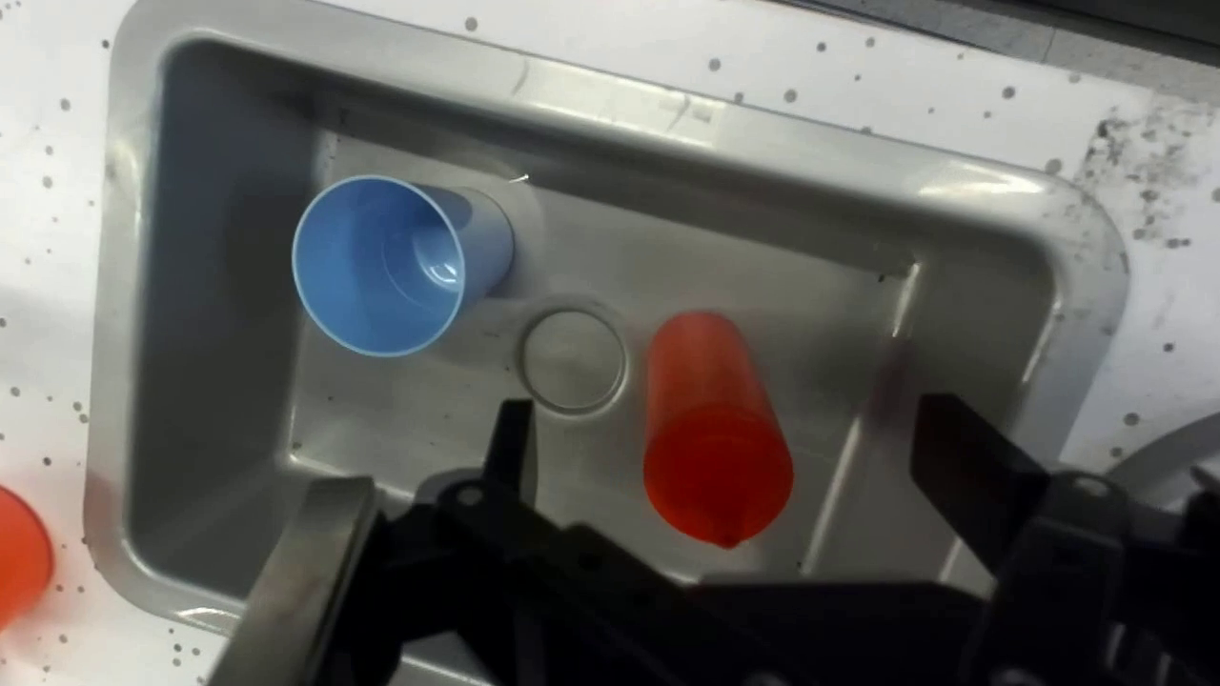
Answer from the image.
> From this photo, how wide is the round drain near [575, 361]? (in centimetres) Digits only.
3.9
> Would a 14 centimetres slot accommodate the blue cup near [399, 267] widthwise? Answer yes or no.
Yes.
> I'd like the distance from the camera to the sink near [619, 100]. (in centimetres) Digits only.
16.5
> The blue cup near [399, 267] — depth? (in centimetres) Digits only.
22.3
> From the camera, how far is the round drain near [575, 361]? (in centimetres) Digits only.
24.6
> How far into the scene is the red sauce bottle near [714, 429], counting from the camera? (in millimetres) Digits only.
147
